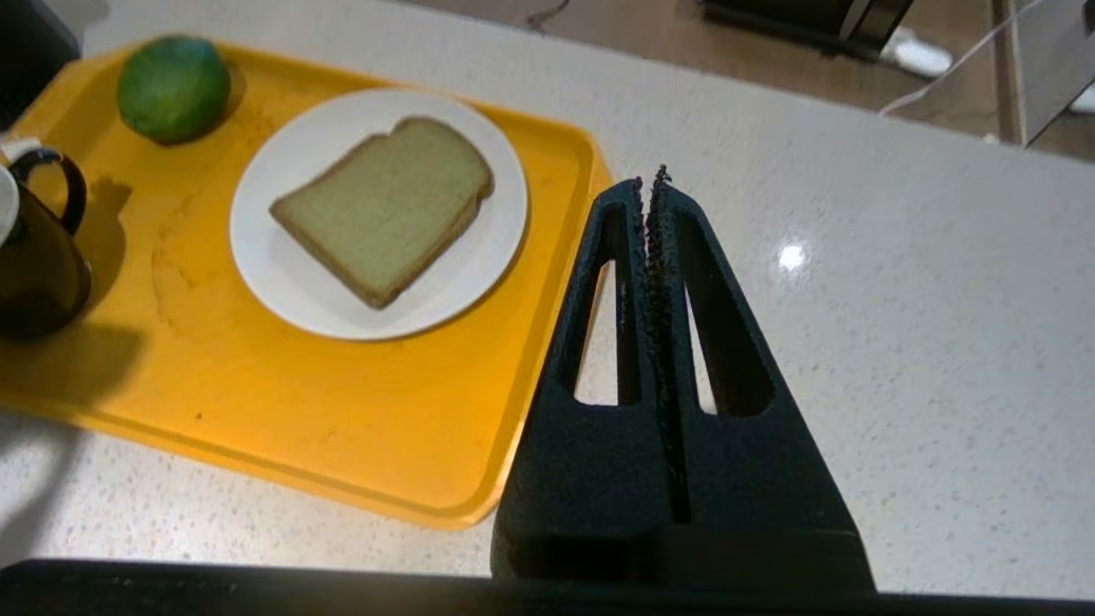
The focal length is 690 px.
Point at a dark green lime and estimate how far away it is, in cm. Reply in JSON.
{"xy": [172, 87], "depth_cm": 47.9}
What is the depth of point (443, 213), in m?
0.468
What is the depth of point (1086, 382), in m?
0.460
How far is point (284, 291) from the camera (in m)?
0.445
